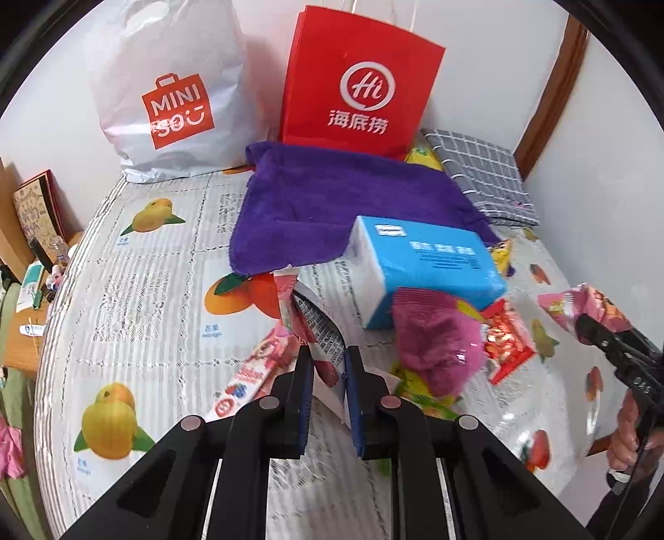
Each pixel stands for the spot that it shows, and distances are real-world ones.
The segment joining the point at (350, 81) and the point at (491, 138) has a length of 47.8 centimetres.
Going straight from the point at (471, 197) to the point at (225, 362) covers 45.7 centimetres.
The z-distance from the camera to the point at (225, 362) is 17.8 centimetres.
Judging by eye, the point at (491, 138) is 49.5 centimetres from the camera.
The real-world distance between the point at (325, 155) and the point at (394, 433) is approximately 39.7 centimetres.
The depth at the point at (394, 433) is 6.4 centimetres.
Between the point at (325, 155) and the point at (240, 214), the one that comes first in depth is the point at (240, 214).
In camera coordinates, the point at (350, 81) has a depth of 27.8 centimetres.
